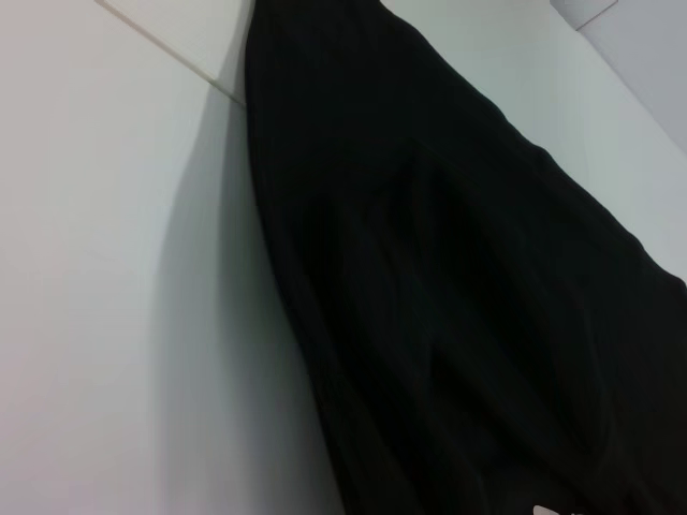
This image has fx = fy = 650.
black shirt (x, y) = 450,302
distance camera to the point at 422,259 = 334mm
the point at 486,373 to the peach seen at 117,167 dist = no peach in view
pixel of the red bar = not in the image
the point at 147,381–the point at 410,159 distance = 220mm
